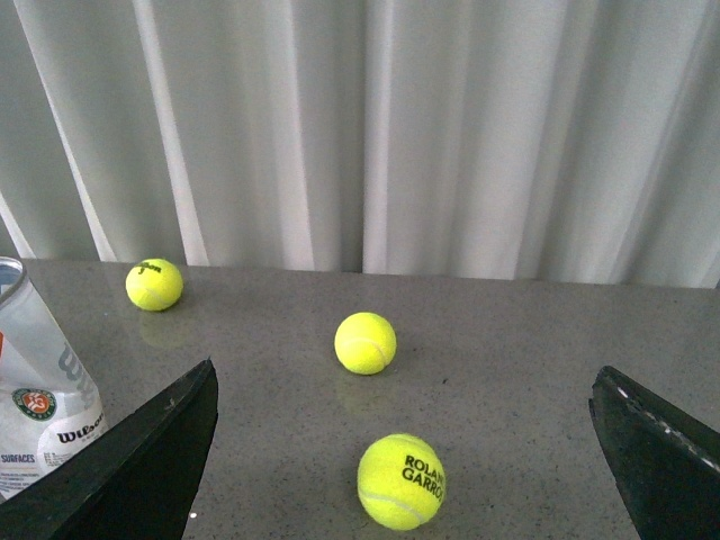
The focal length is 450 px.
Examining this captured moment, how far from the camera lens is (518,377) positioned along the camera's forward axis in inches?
19.68

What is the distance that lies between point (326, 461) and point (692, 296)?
0.59m

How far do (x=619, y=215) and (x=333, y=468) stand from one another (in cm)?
51.4

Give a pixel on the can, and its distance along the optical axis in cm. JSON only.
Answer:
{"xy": [39, 384], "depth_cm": 27.0}

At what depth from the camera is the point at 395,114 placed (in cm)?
56.1

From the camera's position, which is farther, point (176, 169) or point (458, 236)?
point (458, 236)

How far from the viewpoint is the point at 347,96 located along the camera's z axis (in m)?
0.59

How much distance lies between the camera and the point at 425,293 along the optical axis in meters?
0.65

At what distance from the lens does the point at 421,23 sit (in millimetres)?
514

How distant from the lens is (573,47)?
53.1cm

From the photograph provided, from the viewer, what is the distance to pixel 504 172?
0.61m

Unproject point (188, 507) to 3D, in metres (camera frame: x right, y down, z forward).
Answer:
(-0.034, 0.046, 0.088)

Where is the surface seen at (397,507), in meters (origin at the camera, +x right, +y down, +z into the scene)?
(0.026, 0.166, 0.319)

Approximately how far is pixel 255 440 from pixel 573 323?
1.396ft

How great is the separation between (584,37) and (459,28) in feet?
0.49

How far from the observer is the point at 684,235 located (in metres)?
0.65

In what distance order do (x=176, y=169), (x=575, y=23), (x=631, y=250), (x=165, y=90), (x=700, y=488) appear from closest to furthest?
(x=700, y=488) < (x=575, y=23) < (x=165, y=90) < (x=176, y=169) < (x=631, y=250)

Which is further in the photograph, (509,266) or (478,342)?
(509,266)
